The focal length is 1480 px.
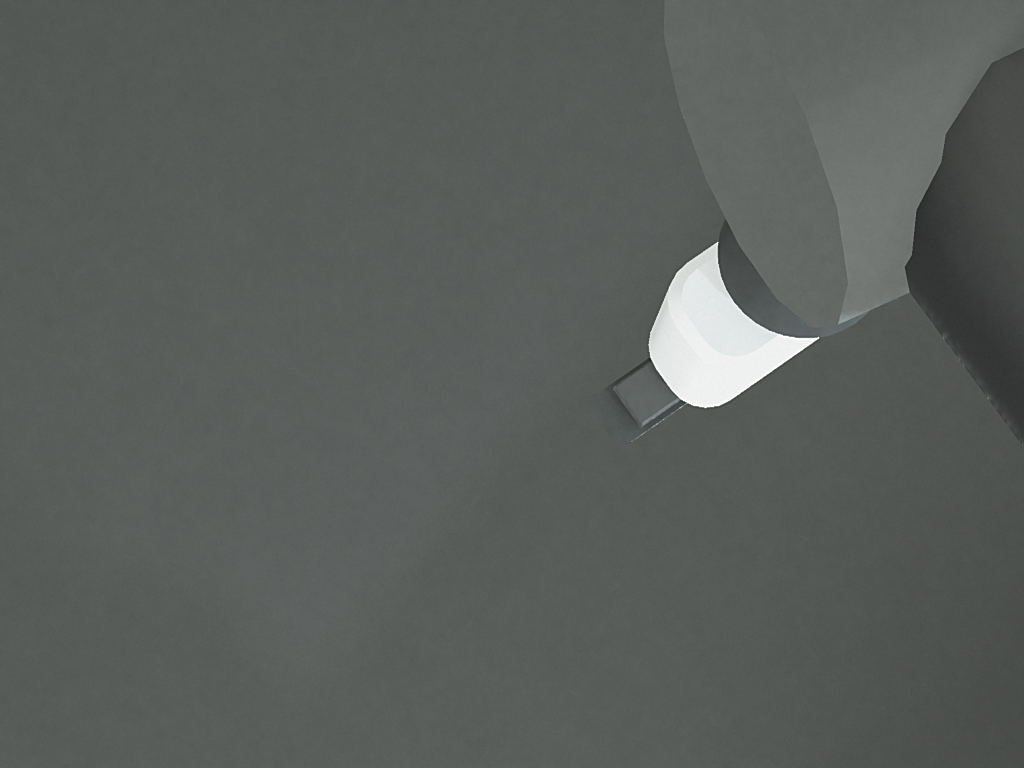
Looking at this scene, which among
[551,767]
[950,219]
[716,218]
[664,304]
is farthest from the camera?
[716,218]

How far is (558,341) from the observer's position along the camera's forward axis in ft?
4.667

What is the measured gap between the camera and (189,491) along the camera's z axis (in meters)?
1.393

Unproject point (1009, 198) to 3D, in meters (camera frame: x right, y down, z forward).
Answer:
(0.068, -0.025, 0.203)

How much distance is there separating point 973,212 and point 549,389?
120.6 centimetres

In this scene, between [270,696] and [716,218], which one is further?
[716,218]

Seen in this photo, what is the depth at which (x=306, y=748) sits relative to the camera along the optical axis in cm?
134.2

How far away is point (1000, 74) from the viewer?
0.685ft

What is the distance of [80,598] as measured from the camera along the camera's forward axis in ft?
4.502

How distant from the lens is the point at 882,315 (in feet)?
4.680

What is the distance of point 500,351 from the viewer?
1.421 m

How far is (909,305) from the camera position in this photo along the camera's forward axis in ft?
4.687

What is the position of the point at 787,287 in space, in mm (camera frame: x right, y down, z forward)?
(46, -16, 250)

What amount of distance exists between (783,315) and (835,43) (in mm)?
130

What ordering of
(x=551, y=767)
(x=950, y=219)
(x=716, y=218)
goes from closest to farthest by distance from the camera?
(x=950, y=219), (x=551, y=767), (x=716, y=218)

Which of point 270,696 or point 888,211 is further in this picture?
point 270,696

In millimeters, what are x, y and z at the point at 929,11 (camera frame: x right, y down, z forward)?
(59, -53, 210)

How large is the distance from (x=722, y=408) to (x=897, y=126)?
1.208 m

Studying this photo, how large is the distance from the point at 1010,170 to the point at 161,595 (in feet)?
4.111

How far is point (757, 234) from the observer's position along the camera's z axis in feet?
0.831

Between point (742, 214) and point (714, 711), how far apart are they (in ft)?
3.766

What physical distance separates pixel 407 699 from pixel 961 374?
0.605 metres

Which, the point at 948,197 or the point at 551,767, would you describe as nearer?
the point at 948,197
